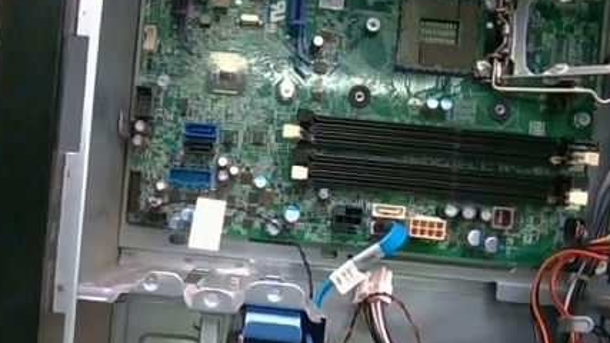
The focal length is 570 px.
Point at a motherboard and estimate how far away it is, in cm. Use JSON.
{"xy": [325, 92], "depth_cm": 30.0}
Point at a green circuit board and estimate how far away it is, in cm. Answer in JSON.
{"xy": [226, 66], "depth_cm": 30.0}
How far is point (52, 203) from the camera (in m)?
0.15
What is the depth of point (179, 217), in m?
0.30
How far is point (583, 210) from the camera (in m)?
0.30
